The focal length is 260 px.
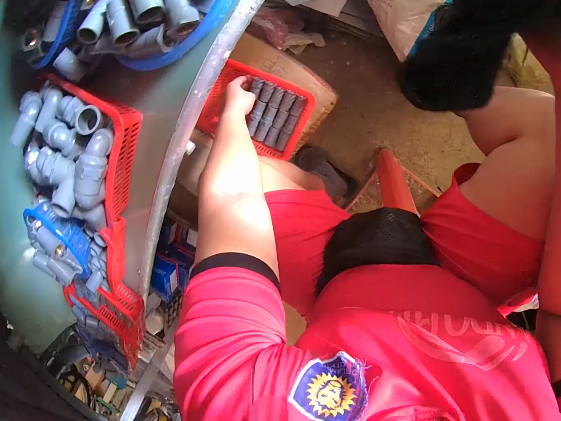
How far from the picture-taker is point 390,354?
0.169 m

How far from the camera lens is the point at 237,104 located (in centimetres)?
50.8

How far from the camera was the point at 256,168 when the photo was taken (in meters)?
0.420

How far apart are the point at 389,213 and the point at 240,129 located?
306 millimetres

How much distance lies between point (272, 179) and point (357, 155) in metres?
0.450

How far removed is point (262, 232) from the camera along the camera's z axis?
31.8 cm

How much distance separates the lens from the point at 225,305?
0.675ft

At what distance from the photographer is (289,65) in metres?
0.598

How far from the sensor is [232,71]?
0.609 m

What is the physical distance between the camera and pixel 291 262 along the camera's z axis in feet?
1.392

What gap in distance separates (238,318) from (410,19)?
1034 millimetres

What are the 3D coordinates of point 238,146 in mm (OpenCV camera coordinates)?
(-72, -107, 427)

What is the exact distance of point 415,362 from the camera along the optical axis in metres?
0.155

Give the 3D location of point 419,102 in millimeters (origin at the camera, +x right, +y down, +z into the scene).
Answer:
(475, -390, 759)

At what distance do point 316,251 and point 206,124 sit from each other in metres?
0.470

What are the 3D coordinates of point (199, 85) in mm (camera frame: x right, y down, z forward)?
(-93, -138, 255)
